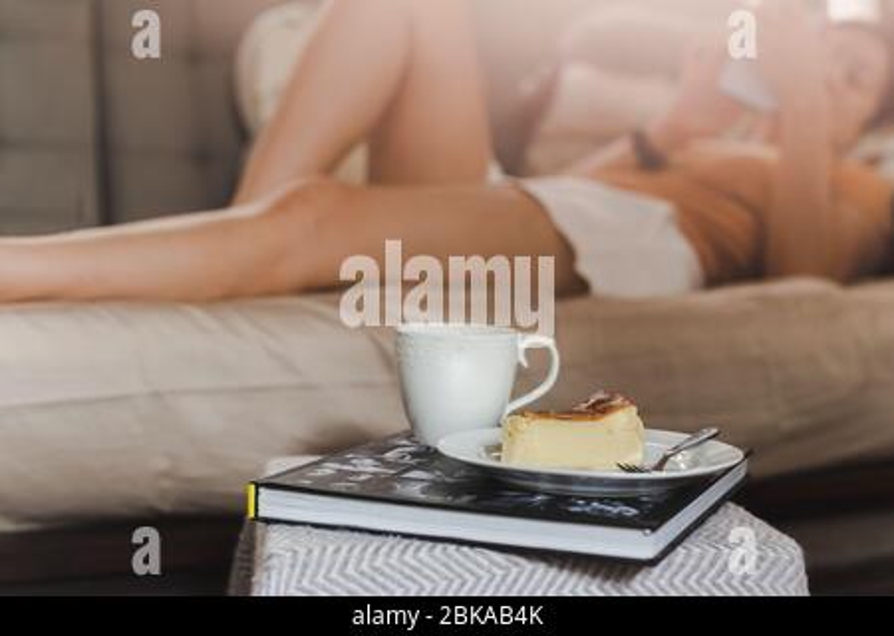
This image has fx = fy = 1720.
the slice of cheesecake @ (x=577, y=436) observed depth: 1.09 m.
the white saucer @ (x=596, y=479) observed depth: 1.06 m.
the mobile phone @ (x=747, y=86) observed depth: 2.62 m.
